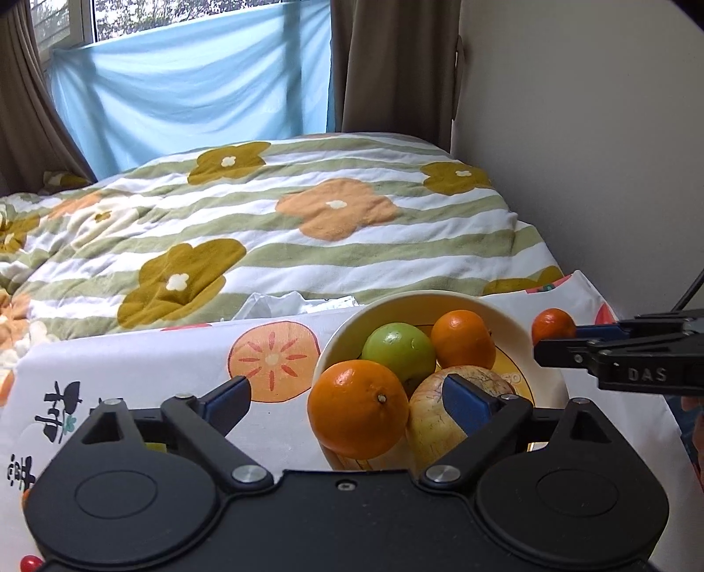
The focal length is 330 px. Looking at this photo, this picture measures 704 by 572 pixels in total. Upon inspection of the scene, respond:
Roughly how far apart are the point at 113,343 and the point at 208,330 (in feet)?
0.375

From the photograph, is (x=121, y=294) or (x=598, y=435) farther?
(x=121, y=294)

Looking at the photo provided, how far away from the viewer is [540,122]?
29.48 inches

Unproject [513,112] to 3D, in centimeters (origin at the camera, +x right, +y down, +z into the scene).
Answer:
(55.7, -64.2, 84.9)

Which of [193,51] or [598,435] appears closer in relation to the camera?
[598,435]

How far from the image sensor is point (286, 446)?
0.737 feet

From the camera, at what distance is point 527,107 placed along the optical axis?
77.7 cm

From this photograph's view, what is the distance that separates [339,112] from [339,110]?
0.039 feet

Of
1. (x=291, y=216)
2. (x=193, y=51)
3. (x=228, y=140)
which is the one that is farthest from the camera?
(x=228, y=140)

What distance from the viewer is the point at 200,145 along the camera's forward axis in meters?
1.253

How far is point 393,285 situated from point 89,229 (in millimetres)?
871

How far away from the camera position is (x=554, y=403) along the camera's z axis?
0.217 meters

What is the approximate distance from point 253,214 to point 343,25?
926mm

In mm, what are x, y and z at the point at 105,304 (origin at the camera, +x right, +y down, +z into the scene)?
(-531, -3, 581)

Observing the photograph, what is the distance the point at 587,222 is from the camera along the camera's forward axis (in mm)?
694

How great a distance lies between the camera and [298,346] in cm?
28.7

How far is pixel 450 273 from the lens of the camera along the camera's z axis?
0.608 meters

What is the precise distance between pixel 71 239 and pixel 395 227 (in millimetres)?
936

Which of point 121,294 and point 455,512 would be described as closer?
point 455,512

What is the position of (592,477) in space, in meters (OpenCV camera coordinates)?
(0.055, 0.038, 0.049)

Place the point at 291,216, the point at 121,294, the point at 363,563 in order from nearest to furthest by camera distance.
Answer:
the point at 363,563, the point at 121,294, the point at 291,216

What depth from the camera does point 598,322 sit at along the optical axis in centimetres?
28.5

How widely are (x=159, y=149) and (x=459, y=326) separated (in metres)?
1.535
